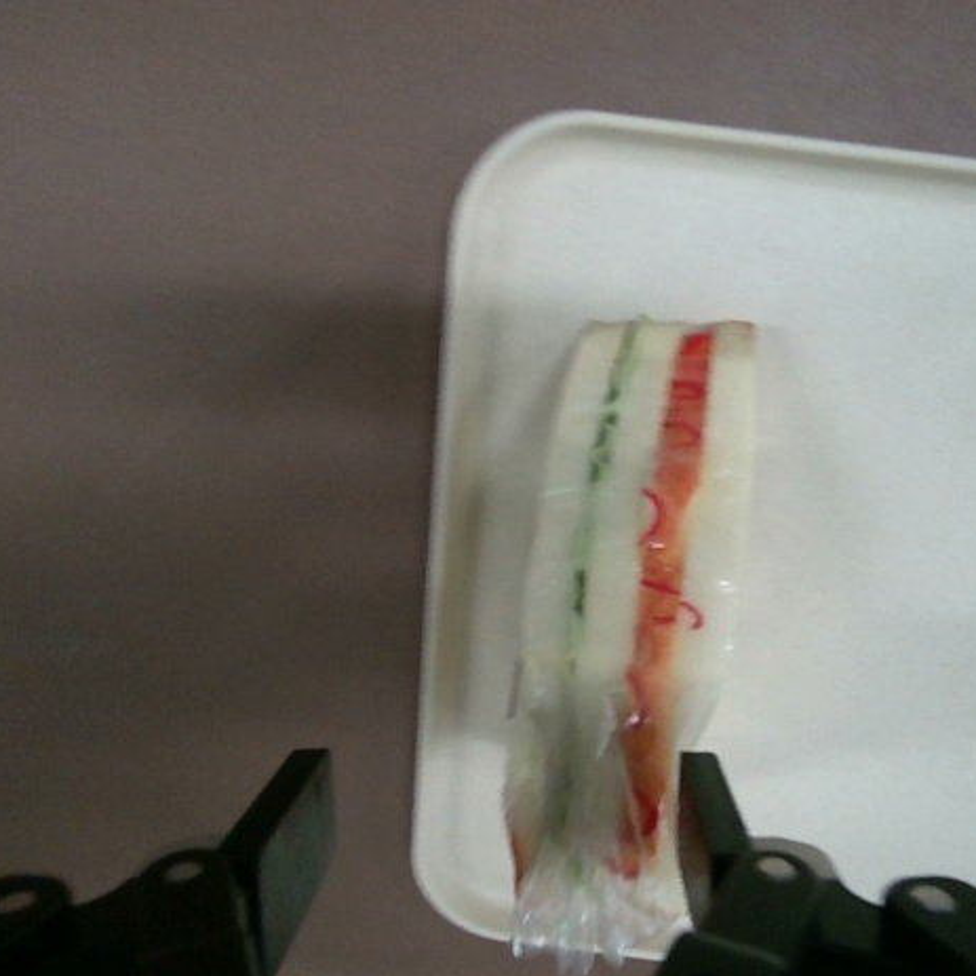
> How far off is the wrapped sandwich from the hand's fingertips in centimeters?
4.2 cm
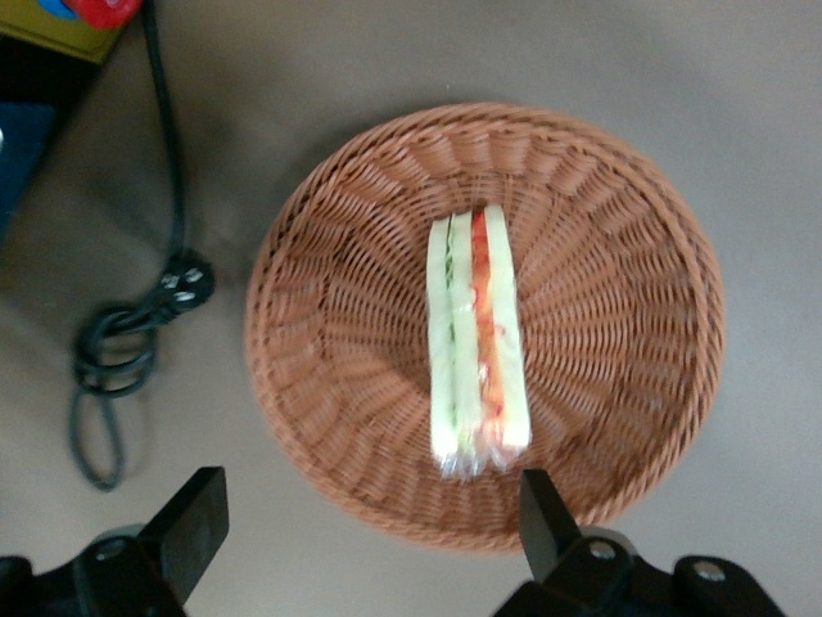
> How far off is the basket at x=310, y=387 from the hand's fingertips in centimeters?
20.0 cm
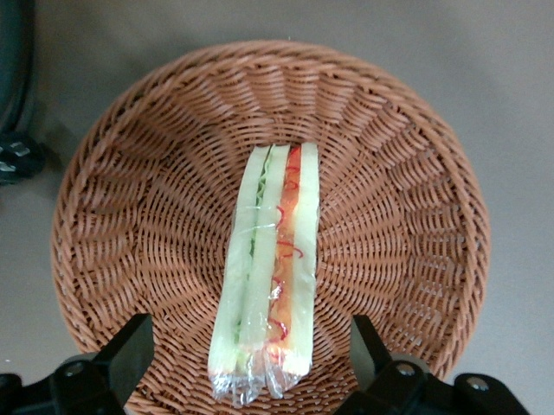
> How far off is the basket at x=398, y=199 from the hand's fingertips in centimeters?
15.6 cm
